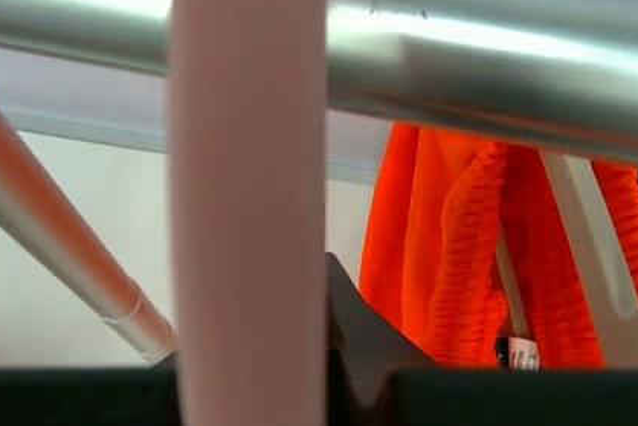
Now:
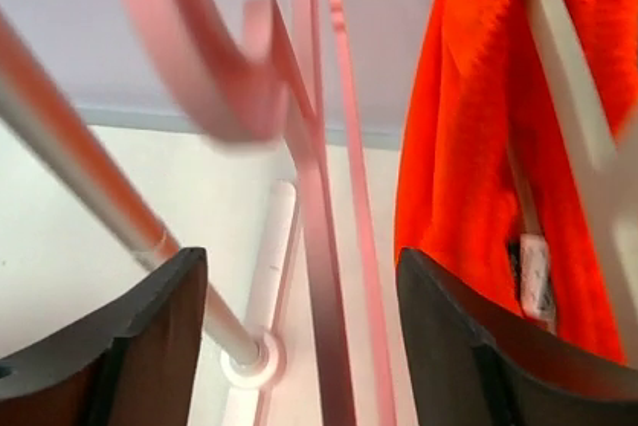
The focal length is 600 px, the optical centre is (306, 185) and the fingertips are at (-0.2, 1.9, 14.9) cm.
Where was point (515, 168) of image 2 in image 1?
[505, 263]
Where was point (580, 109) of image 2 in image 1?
[600, 250]
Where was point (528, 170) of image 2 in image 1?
[516, 263]
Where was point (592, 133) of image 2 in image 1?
[614, 274]
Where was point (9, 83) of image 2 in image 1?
out of view
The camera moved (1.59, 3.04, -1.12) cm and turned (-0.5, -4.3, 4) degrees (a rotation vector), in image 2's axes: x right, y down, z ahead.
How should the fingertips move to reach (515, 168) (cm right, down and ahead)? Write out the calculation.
Same point in image 1: (505, 263)
Lens distortion: small
Corrected for the turn = (505, 263) rotated by (0.5, 4.3, -4) degrees = (561, 244)
Shift in y = 244 - 168 = 76 px
Pixels from centre = 244 - 185 = 59 px
Depth = (focal length · move down - pixels from centre · move ahead) / shift = (600 · 3.04 - 59 · (-1.12)) / 76 = (1824 - (-66.08)) / 76 = 1890.08 / 76 = 24.9 cm
Right of the camera = (x - centre x) · depth / focal length = (515 - 306) · 24.9 / 600 = 8.7 cm
Down from the camera = (y - centre y) · depth / focal length = (168 - 185) · 24.9 / 600 = -0.7 cm
From the fingertips = (right, down, depth) - fingertips = (8.7, -0.7, 24.9) - (-0.2, 1.9, 14.9) = (8.9, -2.6, 10.0) cm
Is that point where the fingertips would close? no
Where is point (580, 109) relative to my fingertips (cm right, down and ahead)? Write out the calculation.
Same point in image 1: (600, 250)
Lens distortion: small
Corrected for the turn = (600, 250) rotated by (0.5, 4.3, -4) degrees = (662, 224)
Shift in y = 224 - 109 = 115 px
Pixels from centre = 224 - 185 = 39 px
Depth = (focal length · move down - pixels from centre · move ahead) / shift = (600 · 3.04 - 39 · (-1.12)) / 115 = (1824 - (-43.68)) / 115 = 1867.68 / 115 = 16.2 cm
Right of the camera = (x - centre x) · depth / focal length = (580 - 306) · 16.2 / 600 = 7.4 cm
Down from the camera = (y - centre y) · depth / focal length = (109 - 185) · 16.2 / 600 = -2.1 cm
From the fingertips = (right, down, depth) - fingertips = (7.4, -2.1, 16.2) - (-0.2, 1.9, 14.9) = (7.6, -4.0, 1.3) cm
Is that point where the fingertips would close? no
